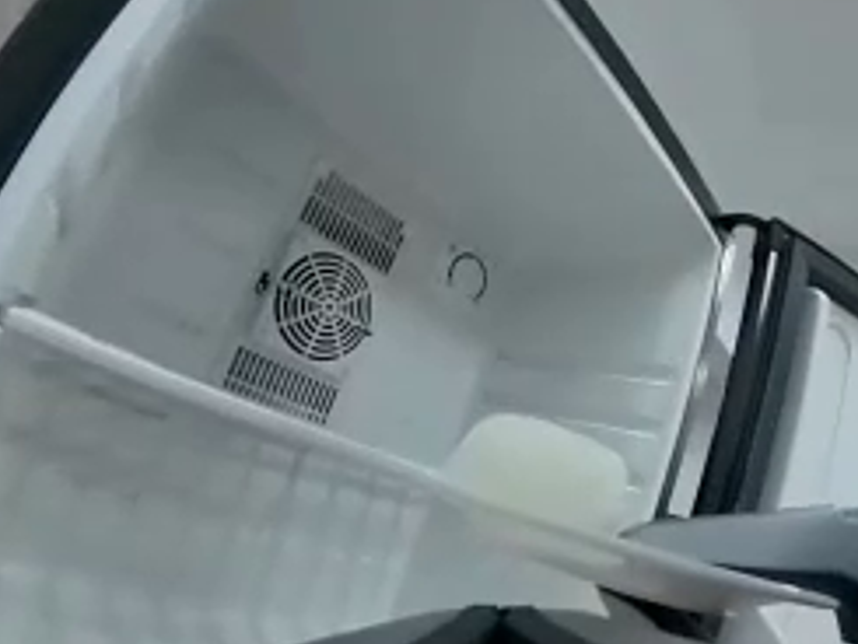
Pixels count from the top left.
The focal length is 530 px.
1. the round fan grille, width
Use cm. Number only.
7.3
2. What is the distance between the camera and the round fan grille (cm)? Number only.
38.6
